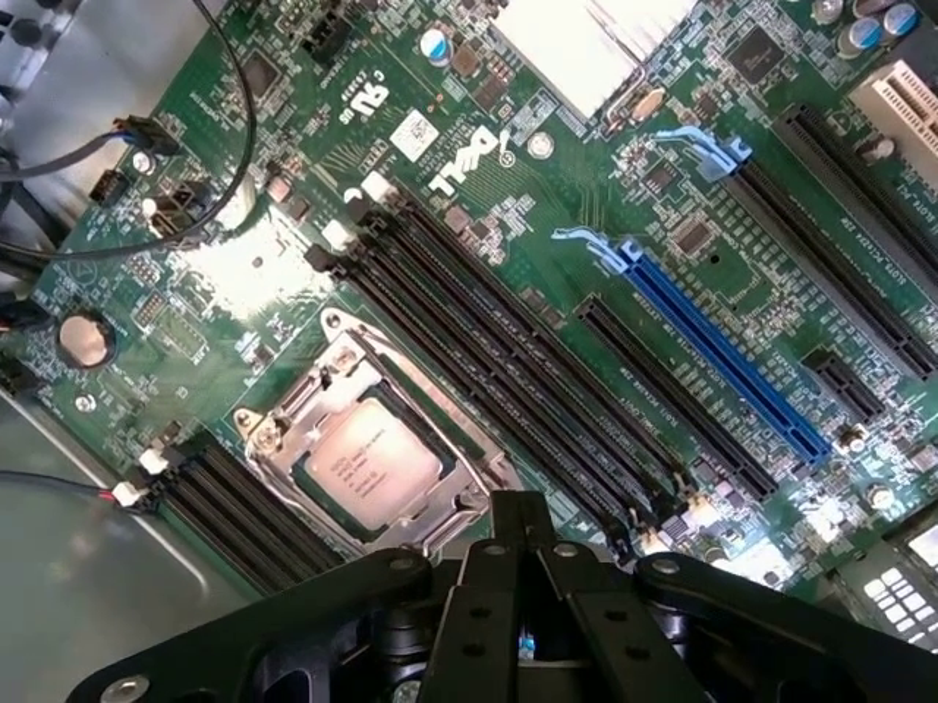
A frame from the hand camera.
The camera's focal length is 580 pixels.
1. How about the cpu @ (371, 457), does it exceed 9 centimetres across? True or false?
false
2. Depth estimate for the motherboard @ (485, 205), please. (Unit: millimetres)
about 192 millimetres
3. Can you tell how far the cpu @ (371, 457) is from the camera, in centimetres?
about 21.1 centimetres
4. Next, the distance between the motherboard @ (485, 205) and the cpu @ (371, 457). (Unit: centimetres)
about 9.8 centimetres
